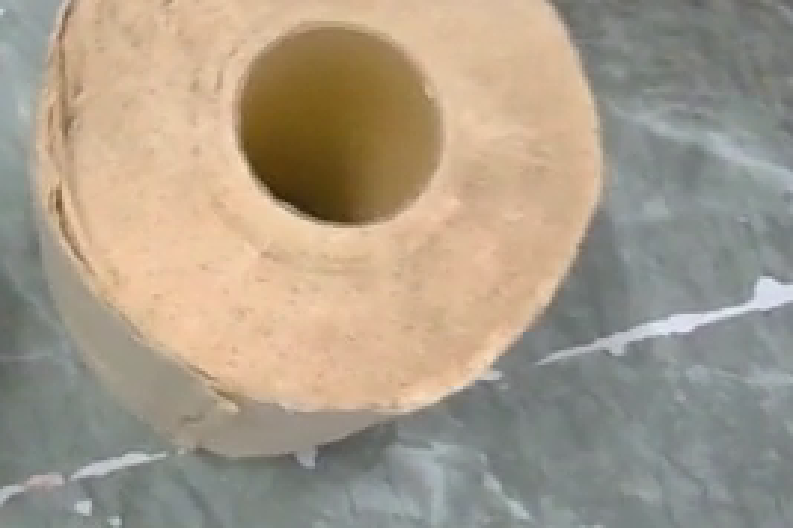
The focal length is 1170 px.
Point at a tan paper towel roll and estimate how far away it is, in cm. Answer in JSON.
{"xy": [319, 176], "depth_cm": 26.5}
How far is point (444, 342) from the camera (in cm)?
23.1
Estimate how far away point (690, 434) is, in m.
0.369
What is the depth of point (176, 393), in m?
0.236
